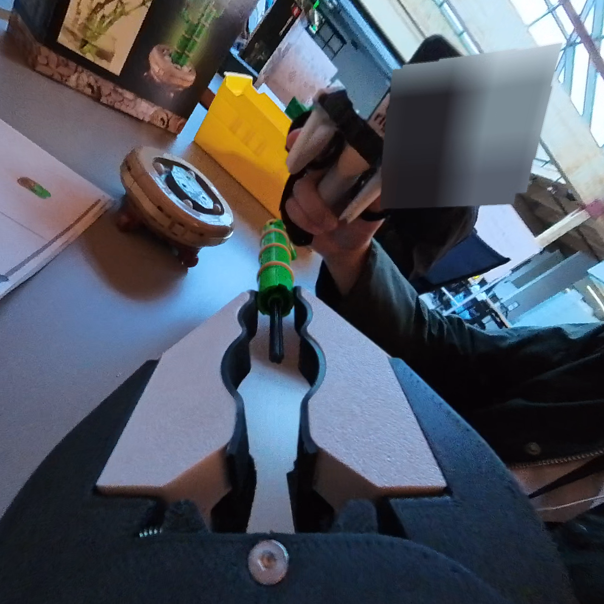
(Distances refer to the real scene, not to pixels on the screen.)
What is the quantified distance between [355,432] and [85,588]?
0.053m

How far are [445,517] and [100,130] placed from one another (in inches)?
17.01

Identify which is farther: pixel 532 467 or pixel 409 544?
pixel 532 467

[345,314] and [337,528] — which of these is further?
[345,314]

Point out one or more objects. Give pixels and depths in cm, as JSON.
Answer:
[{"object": "green stalk", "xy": [273, 265], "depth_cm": 15.8}]

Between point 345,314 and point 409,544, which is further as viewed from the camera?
point 345,314

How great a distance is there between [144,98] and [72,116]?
116mm

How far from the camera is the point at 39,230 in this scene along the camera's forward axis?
0.702 ft

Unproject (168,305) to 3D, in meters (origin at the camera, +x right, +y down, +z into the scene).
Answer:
(-0.105, 0.004, 0.262)

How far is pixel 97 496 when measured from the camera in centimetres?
5.8

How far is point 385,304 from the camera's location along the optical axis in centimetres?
38.6

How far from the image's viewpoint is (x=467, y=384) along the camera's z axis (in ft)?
1.385

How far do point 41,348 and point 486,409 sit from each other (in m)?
0.428

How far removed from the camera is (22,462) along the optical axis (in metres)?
0.133

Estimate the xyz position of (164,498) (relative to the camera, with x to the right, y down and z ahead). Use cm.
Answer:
(-2.5, 3.7, 5.9)

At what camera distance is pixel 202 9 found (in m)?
0.391

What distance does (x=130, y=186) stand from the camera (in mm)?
259

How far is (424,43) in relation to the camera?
29.7 cm
